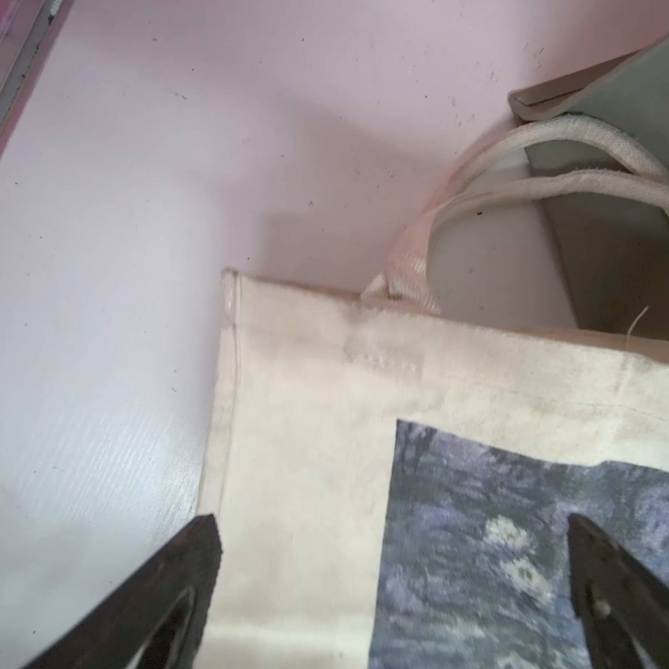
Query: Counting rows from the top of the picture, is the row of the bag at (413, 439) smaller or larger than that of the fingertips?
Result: Smaller.
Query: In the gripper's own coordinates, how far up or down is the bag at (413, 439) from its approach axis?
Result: Down: 31 mm.
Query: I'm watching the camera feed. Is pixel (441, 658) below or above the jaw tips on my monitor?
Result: Below.
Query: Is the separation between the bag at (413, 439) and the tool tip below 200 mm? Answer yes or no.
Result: Yes.
